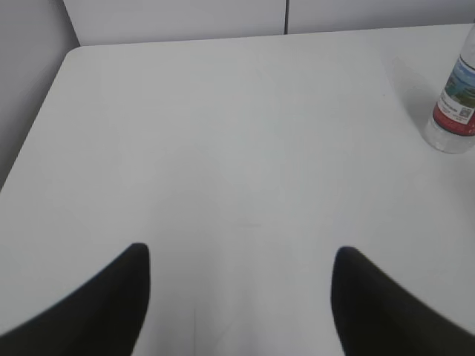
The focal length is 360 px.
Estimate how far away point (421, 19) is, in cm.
72.4
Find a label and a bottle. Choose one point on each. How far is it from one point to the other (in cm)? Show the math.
Label: at (454, 111), depth ≈ 41.3 cm
Bottle: at (449, 131), depth ≈ 43.1 cm
Gap across the image ≈ 2.1 cm
Depth gap = 43.1 − 41.3 = 1.8 cm
Total distance = √(gap across the image² + depth gap²) = √(2.1² + 1.8²) = 2.8 cm
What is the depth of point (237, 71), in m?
0.61
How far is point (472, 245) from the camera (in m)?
0.37
